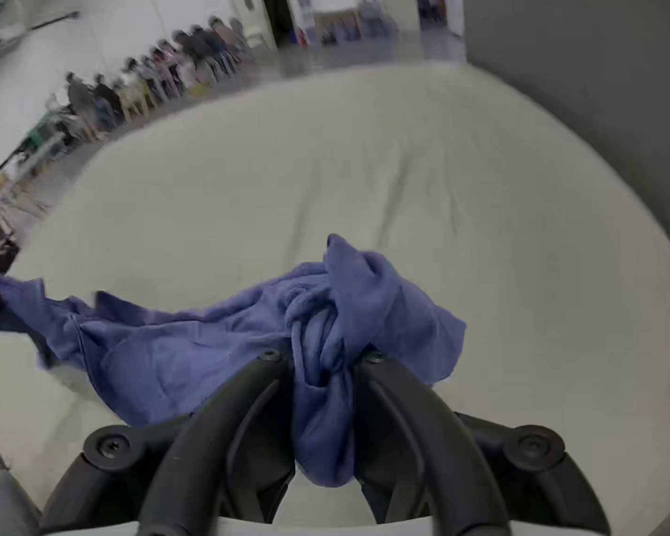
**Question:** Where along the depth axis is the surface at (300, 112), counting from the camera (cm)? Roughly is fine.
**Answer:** 65 cm

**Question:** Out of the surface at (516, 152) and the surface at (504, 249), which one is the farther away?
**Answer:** The surface at (516, 152)

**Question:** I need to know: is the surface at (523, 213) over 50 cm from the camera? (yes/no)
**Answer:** No

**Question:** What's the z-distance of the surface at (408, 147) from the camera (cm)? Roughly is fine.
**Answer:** 46 cm

